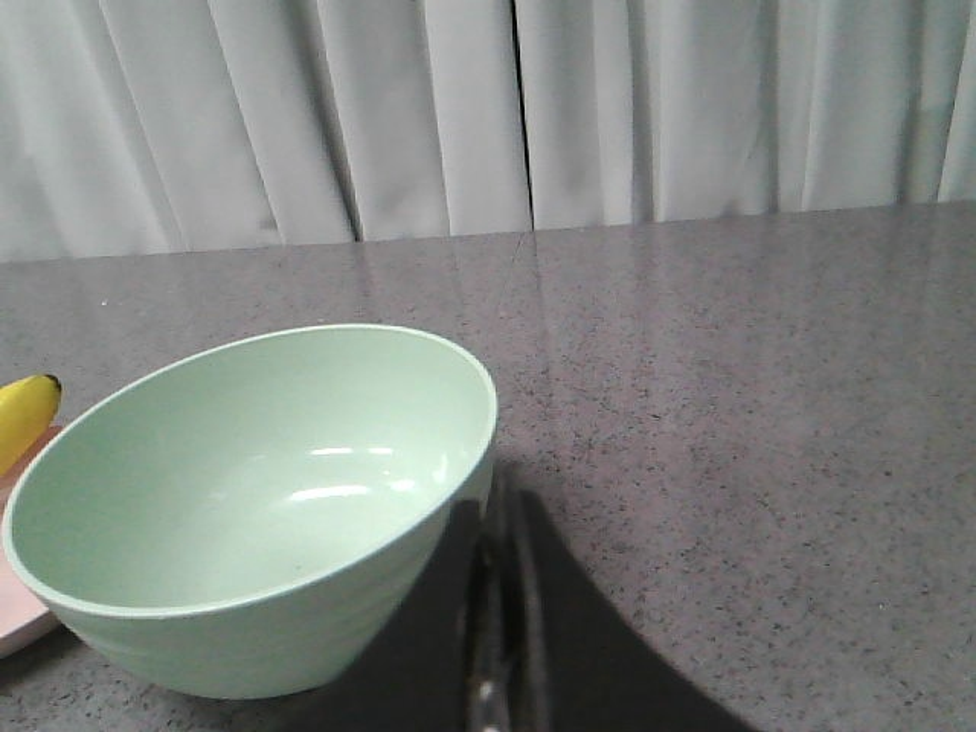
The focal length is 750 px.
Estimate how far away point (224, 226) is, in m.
0.843
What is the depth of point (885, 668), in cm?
29.3
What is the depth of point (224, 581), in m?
0.359
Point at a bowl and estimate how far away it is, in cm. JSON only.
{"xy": [231, 488], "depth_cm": 39.3}
